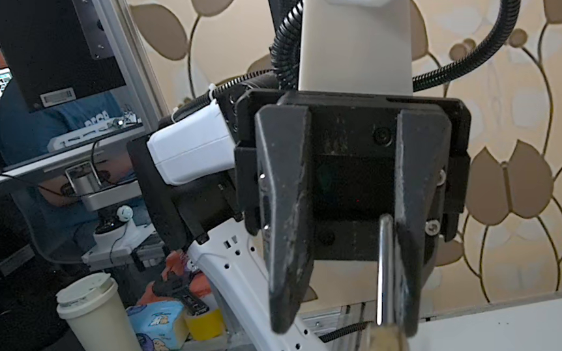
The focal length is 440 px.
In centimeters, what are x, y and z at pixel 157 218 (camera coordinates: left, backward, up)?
(12.3, -51.3, -4.3)

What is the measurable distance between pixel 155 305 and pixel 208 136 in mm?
677

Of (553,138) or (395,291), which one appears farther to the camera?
(553,138)

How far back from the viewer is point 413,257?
12.6 centimetres

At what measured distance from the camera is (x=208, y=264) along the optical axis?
0.511 m

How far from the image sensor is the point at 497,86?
2.090 feet

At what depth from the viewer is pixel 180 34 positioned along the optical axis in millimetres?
756

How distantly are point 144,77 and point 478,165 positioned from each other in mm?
569

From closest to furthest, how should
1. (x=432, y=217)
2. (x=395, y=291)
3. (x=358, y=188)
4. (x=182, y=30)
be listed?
(x=395, y=291) → (x=432, y=217) → (x=358, y=188) → (x=182, y=30)

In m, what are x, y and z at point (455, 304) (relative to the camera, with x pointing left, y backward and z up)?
(-0.335, -0.789, -0.232)

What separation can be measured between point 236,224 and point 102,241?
1.056 meters

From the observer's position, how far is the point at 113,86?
0.934m

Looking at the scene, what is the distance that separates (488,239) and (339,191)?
64.0 cm

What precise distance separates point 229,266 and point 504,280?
0.528 meters

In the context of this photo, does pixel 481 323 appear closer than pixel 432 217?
No

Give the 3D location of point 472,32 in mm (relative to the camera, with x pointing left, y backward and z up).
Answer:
(-293, -620, 206)

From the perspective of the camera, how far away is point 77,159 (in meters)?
0.896

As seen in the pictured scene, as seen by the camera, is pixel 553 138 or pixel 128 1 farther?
pixel 128 1

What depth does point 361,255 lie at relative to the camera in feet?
0.646

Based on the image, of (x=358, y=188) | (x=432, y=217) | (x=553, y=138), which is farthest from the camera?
(x=553, y=138)

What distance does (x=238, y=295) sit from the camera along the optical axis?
1.658 feet

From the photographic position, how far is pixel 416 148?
0.157 meters

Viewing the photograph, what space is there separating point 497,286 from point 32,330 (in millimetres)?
1410
